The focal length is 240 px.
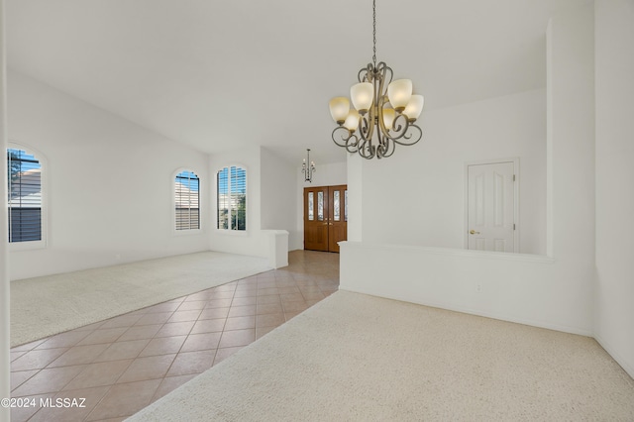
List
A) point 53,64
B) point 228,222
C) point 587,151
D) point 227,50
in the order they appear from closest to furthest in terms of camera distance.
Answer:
1. point 587,151
2. point 227,50
3. point 53,64
4. point 228,222

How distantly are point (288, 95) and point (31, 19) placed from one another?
352 centimetres

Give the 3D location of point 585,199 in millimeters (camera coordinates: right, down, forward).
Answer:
(2752, -117, 2480)

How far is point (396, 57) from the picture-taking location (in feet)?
10.4

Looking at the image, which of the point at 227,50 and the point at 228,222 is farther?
the point at 228,222

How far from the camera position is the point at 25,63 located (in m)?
4.17

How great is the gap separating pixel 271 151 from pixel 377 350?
5802 millimetres

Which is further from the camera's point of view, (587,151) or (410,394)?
(587,151)

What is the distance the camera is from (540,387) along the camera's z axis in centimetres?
176

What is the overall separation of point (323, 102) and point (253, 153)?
2.90 m

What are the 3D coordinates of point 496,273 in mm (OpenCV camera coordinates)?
(2141, 749, 2887)

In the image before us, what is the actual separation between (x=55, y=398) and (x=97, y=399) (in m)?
0.31

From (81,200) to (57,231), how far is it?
0.71m

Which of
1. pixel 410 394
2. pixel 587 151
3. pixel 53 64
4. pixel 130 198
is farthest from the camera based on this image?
pixel 130 198

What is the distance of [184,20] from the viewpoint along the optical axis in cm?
299

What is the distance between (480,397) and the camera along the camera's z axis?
1.66 meters

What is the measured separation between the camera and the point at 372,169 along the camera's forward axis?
189 inches

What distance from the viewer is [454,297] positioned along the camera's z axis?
10.2 feet

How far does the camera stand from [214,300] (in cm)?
351

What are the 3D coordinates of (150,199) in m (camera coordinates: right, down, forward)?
(-4.25, -0.29, 6.17)

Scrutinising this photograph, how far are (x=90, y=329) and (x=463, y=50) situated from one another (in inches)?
213

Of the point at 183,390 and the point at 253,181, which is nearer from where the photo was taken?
the point at 183,390

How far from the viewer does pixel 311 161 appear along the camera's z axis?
727 cm
